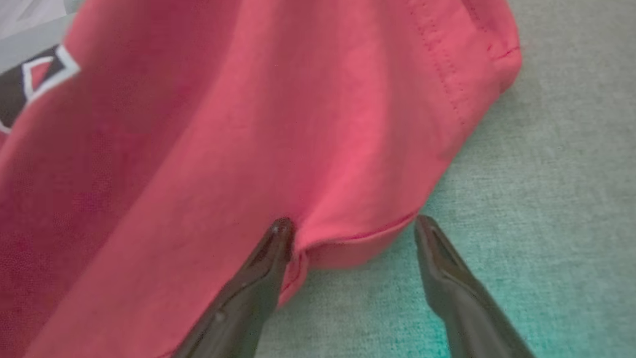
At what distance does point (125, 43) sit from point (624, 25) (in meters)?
0.220

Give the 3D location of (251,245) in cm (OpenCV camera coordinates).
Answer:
(-2.5, 2.4, 11.3)

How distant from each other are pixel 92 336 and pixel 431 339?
11.8cm

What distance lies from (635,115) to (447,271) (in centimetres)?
11.7

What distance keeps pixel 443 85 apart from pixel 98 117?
121mm

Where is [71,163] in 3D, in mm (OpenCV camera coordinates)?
(-75, -4, 99)

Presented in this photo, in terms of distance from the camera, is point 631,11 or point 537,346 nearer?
point 537,346

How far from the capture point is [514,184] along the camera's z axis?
0.110 m

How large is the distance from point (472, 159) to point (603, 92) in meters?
0.069

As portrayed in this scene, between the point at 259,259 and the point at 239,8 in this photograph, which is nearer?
the point at 259,259

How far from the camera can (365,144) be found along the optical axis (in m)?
0.104

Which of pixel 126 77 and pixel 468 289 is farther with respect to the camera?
pixel 126 77

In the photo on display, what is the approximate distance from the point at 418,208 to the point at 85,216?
11.6 cm

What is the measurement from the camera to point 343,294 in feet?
0.350

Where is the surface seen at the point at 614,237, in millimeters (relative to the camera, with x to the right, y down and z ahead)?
(104, 20, 93)

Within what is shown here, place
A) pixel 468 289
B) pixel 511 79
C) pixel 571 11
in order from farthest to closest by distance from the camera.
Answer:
pixel 571 11
pixel 511 79
pixel 468 289

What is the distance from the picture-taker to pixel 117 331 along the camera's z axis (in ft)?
0.359

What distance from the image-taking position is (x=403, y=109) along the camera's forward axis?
109 millimetres

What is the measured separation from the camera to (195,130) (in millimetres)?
113

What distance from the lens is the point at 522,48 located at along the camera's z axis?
0.143 meters

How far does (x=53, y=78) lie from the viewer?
0.088 m

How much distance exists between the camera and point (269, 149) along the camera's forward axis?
0.369 ft

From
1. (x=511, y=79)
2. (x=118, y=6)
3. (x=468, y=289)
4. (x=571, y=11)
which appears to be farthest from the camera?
(x=571, y=11)
